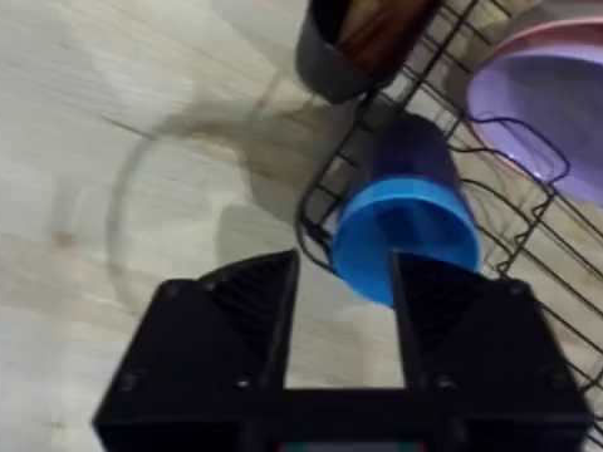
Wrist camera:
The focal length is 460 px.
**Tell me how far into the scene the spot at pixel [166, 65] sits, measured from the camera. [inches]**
12.3 inches.

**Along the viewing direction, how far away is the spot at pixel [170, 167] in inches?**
12.7 inches.

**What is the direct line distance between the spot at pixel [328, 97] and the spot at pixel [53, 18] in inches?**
7.0 inches.

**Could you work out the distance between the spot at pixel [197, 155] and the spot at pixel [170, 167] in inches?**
0.8 inches.

